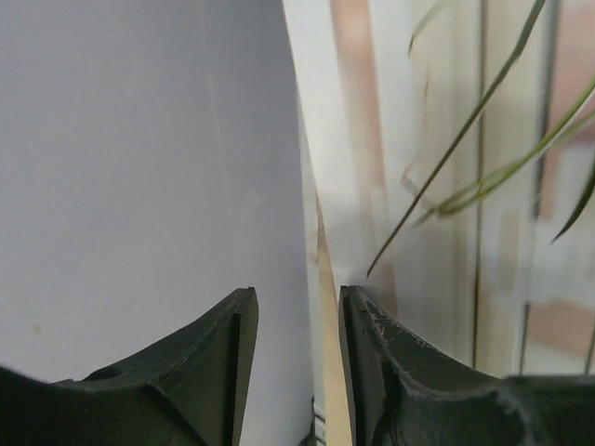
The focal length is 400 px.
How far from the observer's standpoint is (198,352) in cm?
8.4

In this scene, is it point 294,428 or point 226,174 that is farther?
point 294,428

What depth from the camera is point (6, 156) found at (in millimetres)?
122

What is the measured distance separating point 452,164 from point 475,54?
0.03m

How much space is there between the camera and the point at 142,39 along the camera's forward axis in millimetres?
138

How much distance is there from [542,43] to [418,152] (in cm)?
4.0

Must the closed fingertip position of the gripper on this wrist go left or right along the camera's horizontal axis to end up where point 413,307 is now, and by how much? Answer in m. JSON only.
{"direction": "right", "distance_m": 0.039}

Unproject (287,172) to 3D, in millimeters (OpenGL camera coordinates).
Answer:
(-5, 26, -208)

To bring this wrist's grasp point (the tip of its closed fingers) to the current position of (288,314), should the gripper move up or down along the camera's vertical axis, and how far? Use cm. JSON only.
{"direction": "down", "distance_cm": 3.2}

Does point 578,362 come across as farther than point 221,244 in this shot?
No

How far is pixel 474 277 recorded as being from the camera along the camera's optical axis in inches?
4.49

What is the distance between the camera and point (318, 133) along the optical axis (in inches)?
5.21

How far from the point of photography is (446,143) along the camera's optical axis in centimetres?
10.3

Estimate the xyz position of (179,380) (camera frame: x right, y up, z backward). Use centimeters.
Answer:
(-2.0, -2.6, -6.8)

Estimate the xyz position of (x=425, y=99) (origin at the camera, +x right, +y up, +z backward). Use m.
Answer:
(0.033, 0.032, -0.102)

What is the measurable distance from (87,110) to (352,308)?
0.11 metres

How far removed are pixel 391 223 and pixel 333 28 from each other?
0.06 meters

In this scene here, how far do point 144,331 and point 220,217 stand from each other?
2.37 inches

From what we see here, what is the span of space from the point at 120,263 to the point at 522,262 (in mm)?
141

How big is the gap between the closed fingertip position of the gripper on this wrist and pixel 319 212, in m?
0.03

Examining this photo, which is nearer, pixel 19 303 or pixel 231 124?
pixel 19 303

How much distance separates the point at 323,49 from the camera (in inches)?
4.62

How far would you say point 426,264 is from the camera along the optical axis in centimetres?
12.5

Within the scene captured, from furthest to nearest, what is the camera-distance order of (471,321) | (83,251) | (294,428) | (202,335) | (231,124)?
1. (294,428)
2. (231,124)
3. (83,251)
4. (471,321)
5. (202,335)

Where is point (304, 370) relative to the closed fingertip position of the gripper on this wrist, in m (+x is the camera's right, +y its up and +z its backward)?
(0.004, -0.078, -0.133)

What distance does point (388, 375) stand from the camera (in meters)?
0.07

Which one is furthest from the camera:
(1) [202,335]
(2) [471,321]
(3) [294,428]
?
(3) [294,428]
